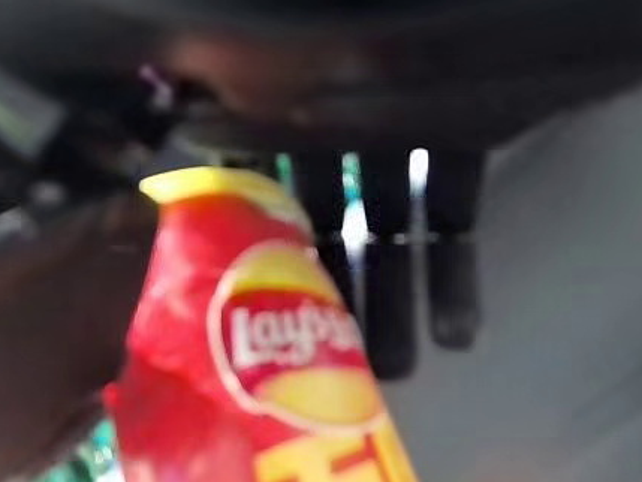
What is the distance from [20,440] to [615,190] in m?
0.513

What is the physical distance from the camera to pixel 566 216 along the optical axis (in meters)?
0.467

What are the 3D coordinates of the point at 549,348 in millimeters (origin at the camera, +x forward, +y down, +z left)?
(497, 125, -265)

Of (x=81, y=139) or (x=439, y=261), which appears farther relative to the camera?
(x=439, y=261)

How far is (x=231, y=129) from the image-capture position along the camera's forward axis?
80 millimetres

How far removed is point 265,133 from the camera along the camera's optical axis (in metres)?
0.082

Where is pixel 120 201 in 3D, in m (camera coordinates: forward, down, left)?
(0.077, -0.006, 0.032)

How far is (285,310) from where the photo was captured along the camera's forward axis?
0.096 metres

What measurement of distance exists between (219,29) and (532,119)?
0.050 meters

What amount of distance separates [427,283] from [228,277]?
56 millimetres

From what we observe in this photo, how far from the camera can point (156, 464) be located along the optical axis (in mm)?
85

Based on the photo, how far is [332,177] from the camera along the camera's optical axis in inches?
4.37

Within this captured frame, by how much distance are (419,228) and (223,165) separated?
5.3 cm

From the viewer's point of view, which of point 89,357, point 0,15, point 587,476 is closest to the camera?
point 0,15

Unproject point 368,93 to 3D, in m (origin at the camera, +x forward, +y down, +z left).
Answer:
(0.068, -0.022, -0.007)

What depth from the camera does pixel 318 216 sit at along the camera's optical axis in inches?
4.68

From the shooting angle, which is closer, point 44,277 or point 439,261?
point 44,277

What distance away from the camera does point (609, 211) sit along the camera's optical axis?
1.459ft

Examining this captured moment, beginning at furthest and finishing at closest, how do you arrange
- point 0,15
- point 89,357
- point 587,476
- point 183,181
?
point 587,476
point 183,181
point 89,357
point 0,15

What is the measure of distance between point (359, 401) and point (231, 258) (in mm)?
40

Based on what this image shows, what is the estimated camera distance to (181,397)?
88 millimetres

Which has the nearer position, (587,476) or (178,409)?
(178,409)
